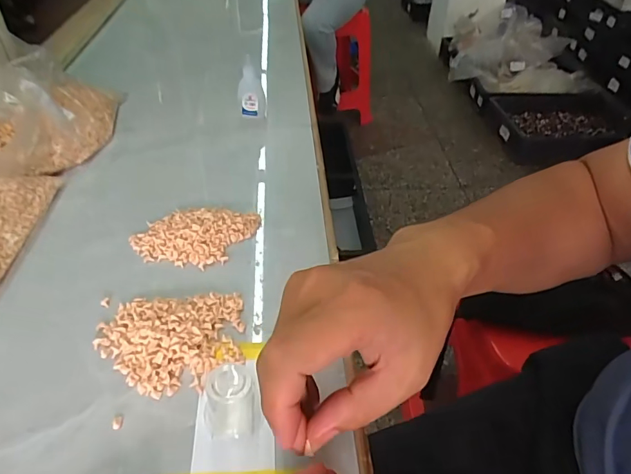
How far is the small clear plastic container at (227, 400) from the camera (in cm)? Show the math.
Endpoints: (229, 363), (229, 437)
Real size ≈ 4.6 cm
Apparent size = 437 - 363 = 74 px
Focal length ≈ 460 px
Distance = focal length × real size / apparent size = 460 × 4.6 / 74 = 28.6 cm
